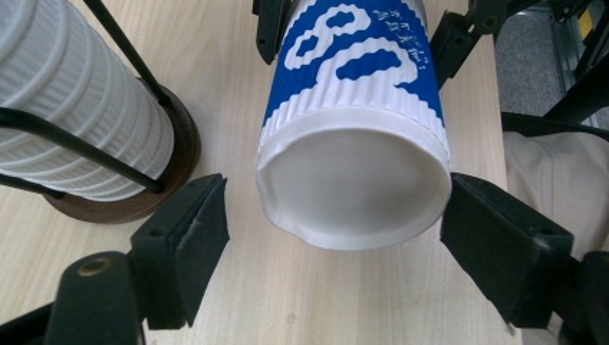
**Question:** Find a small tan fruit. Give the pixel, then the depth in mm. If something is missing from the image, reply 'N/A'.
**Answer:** N/A

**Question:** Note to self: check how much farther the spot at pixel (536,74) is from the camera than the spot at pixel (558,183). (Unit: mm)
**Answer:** 719 millimetres

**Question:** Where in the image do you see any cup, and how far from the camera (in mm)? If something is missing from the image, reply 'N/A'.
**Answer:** (355,108), 76 millimetres

